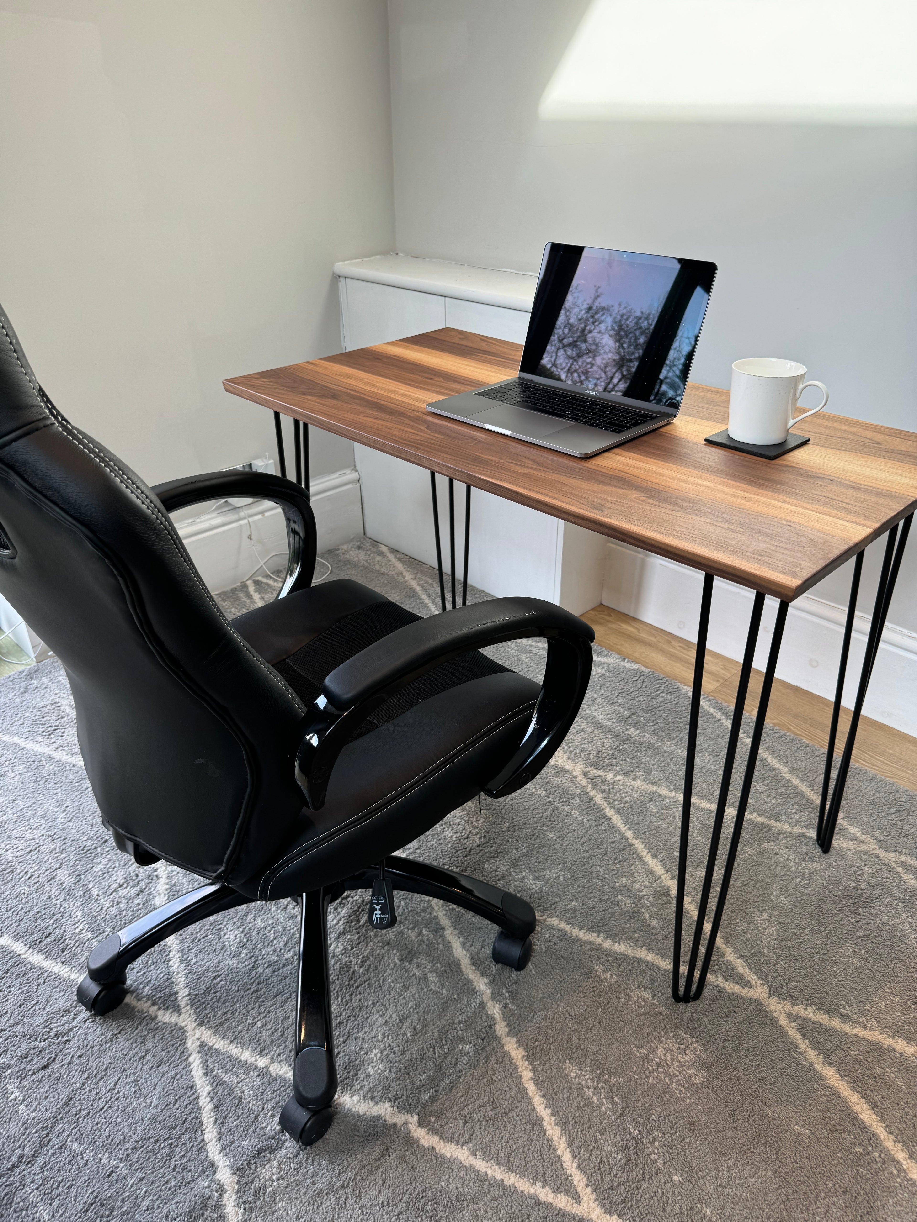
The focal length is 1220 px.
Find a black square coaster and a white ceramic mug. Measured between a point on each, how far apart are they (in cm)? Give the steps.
Black square coaster: pixel (758, 450), depth: about 153.9 cm
White ceramic mug: pixel (767, 400), depth: about 151.4 cm
Offset in the image plane: about 5.9 cm
Depth offset = 153.9 - 151.4 = 2.5 cm
Straight-line distance = sqrt(offset in the image plane^2 + depth offset^2) = sqrt(5.9^2 + 2.5^2) = 6.4 cm
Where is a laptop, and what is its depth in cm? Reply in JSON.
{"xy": [598, 352], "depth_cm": 169.5}
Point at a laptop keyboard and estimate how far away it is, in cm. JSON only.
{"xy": [569, 407], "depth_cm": 167.9}
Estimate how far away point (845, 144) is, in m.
1.816
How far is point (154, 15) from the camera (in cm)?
206.9
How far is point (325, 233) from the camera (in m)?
2.482
